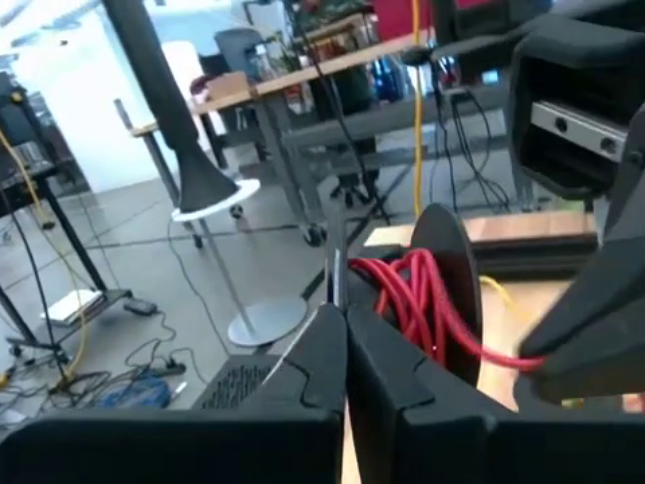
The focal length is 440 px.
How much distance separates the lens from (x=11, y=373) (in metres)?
2.27

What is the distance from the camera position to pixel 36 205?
2.23 metres

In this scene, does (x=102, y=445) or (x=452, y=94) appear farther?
(x=452, y=94)

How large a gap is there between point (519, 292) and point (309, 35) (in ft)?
7.08

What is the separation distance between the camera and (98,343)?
2345 mm

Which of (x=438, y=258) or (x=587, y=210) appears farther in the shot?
(x=587, y=210)

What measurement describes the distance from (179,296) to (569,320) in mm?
2672

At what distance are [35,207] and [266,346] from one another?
4.876ft

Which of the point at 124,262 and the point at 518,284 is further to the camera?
the point at 124,262

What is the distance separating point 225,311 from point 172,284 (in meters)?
0.73

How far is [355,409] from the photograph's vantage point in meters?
0.09

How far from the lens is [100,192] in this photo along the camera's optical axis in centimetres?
528.9

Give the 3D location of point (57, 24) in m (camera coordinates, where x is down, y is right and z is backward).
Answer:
(-2.458, -3.007, -4.790)

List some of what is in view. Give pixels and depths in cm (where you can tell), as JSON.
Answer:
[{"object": "thin red cord", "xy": [418, 299]}, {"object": "small black reel", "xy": [445, 260], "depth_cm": 14.0}]

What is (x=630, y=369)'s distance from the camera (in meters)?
0.10

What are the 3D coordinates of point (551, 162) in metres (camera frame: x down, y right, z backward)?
(-0.034, 0.097, -0.188)

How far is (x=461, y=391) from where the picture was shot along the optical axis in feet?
0.21

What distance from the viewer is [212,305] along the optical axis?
2.35 m
